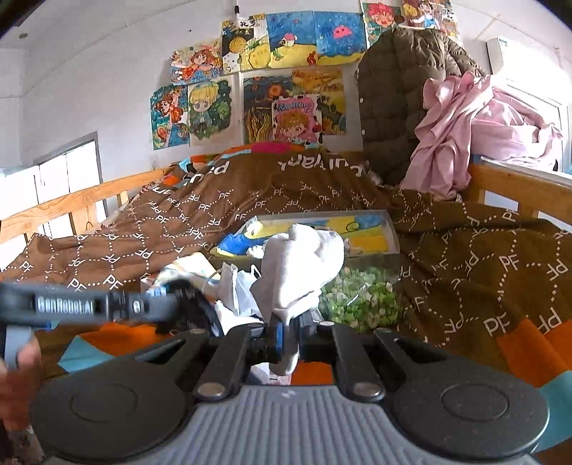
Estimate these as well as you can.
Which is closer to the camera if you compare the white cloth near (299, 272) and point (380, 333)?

point (380, 333)

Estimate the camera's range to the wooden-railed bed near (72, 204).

599 millimetres

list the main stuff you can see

gripper, white crumpled cloth, open box or tray, brown patterned bedding, wooden rails, pink fabric, wall pictures, part of a hand

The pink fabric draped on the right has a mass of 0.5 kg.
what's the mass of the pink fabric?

The pink fabric's mass is 0.5 kg.

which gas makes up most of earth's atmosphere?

nitrogen

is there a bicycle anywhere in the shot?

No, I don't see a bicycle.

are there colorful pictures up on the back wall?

yes, several

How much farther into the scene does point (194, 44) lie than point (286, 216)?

395 millimetres

